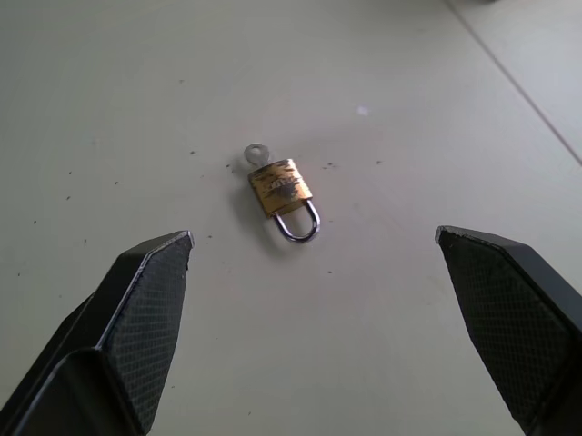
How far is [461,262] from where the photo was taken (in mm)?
91

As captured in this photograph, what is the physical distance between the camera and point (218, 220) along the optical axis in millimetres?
168

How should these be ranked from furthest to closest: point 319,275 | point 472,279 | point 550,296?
point 319,275, point 472,279, point 550,296

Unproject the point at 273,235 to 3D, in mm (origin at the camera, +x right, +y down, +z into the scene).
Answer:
(-6, 8, 167)

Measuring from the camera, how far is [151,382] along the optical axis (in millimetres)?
70

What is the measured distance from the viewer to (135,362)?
6.4cm

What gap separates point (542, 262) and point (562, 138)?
17.8 cm

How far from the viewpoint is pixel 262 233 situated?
16.7 centimetres

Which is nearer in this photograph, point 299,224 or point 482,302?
point 482,302

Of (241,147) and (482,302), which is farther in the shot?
(241,147)

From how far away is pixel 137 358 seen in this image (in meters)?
0.065

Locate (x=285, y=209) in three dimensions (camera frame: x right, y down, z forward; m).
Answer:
(-0.001, -0.004, 0.168)

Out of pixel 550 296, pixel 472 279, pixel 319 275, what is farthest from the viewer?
pixel 319 275

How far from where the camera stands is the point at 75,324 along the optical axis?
0.061 meters

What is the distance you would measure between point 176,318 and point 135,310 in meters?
0.023

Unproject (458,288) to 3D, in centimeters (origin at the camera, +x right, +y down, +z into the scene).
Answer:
(4.5, 1.8, 9.4)

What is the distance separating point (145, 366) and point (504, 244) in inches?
3.07

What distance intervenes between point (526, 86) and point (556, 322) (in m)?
0.214

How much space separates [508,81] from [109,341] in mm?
254

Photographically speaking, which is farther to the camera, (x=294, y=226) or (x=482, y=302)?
(x=294, y=226)

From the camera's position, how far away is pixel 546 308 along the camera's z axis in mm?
61

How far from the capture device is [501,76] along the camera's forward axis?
0.724 feet

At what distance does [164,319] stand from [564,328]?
0.075 m
